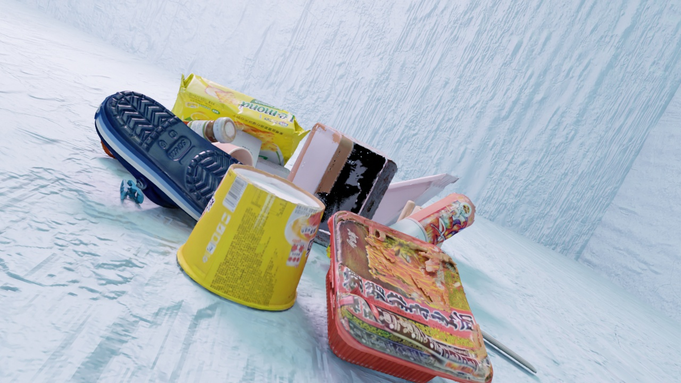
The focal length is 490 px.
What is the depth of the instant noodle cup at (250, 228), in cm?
51.6
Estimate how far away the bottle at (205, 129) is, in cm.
67.7
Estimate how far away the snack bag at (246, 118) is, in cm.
89.2
